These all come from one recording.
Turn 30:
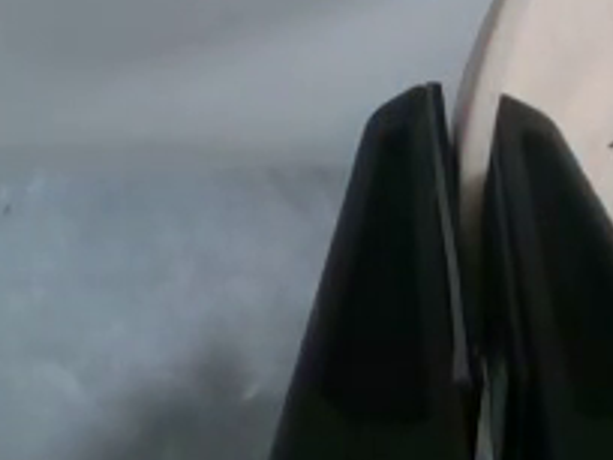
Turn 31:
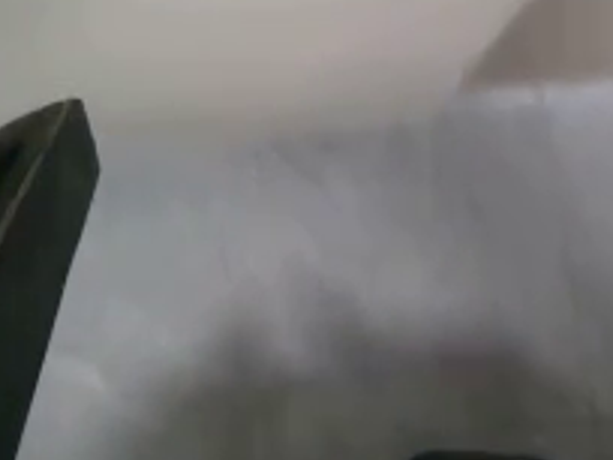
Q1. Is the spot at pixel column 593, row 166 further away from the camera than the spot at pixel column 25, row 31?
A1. yes

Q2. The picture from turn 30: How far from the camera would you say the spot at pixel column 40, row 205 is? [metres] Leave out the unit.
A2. 0.732

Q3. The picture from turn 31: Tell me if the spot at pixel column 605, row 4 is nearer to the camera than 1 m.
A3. yes

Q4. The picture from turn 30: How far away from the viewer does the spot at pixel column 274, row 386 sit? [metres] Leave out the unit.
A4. 0.760

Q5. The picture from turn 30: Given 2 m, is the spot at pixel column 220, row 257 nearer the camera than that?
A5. yes

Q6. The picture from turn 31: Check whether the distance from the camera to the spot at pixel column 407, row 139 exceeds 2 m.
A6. no

